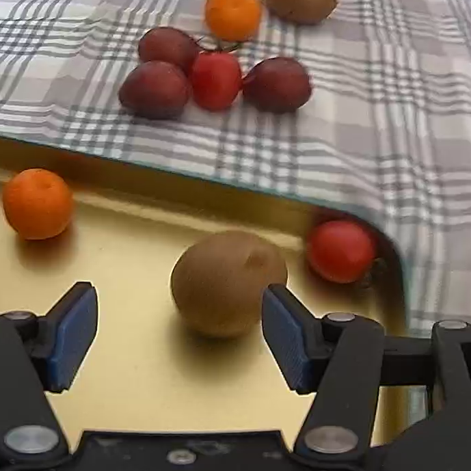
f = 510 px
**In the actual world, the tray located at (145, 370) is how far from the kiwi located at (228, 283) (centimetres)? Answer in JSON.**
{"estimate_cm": 6.3}

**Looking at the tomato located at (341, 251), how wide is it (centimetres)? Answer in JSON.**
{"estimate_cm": 3.9}

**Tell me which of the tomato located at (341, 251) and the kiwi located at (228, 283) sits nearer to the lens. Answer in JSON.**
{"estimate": "kiwi"}

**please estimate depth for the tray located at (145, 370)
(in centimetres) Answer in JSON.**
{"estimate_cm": 23.6}

